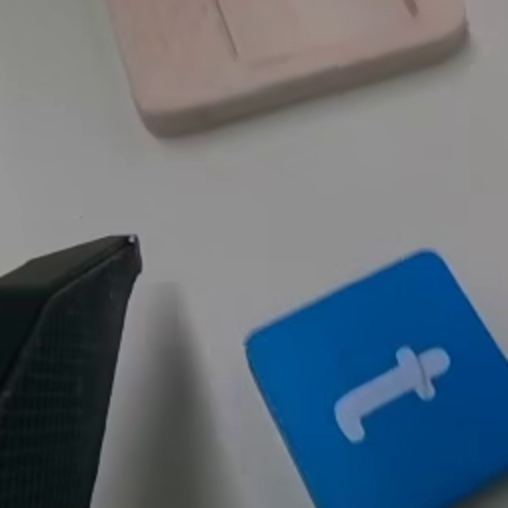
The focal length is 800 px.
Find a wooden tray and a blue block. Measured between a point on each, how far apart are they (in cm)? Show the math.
Wooden tray: pixel (273, 17), depth ~ 15.0 cm
Blue block: pixel (403, 411), depth ~ 10.6 cm
Offset across the image ~ 6.5 cm
Depth offset = 15.0 - 10.6 = 4.4 cm
Total distance = sqrt(offset across the image**2 + depth offset**2) = sqrt(6.5**2 + 4.4**2) = 7.8 cm
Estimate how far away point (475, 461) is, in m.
0.104
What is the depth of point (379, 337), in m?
0.111
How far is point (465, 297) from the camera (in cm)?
11.4
